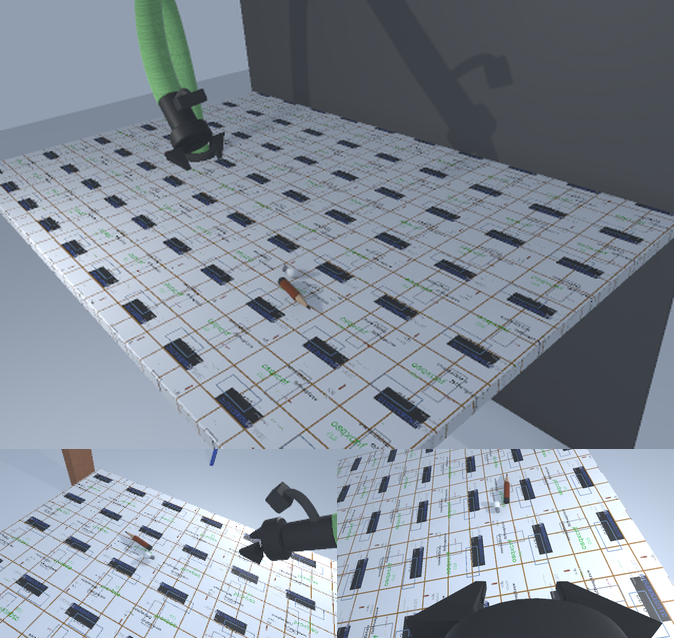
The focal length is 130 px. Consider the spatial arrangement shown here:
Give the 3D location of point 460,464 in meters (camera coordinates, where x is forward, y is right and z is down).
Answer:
(0.445, -0.159, -0.275)

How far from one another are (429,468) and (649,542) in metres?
1.586

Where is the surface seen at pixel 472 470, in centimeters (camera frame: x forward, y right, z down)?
(42.6, -11.0, -24.4)

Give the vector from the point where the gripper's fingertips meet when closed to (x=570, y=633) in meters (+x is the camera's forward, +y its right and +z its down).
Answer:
(-0.074, 0.004, -0.011)

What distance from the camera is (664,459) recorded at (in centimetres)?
132.2

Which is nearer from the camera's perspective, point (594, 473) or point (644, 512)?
point (594, 473)

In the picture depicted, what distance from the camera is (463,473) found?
0.427 meters

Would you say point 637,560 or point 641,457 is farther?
point 641,457

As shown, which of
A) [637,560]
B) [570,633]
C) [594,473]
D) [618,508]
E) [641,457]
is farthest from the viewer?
[641,457]

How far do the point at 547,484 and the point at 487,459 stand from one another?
229 mm

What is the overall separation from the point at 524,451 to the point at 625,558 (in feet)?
1.384

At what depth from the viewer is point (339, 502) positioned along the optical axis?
44.9 centimetres

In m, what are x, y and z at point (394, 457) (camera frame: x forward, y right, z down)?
(0.511, -0.444, -0.347)

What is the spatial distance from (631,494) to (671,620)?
1483 millimetres

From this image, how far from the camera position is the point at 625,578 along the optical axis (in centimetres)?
25.6

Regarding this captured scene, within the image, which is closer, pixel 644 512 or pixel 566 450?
pixel 566 450

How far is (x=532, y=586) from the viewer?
27.2cm

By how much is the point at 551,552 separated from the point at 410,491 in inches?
19.18

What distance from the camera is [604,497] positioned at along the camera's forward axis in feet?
1.082

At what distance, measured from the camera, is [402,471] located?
47.1 centimetres

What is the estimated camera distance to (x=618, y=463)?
1.374m

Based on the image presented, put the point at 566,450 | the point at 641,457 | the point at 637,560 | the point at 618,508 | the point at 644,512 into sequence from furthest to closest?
the point at 641,457 > the point at 644,512 > the point at 566,450 > the point at 618,508 > the point at 637,560

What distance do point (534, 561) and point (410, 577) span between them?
30.4cm

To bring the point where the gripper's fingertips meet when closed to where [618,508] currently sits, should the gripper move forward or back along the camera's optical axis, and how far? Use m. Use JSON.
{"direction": "forward", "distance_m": 0.207}

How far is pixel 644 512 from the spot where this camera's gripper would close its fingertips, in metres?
1.635

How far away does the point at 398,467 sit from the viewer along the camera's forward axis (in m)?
0.482
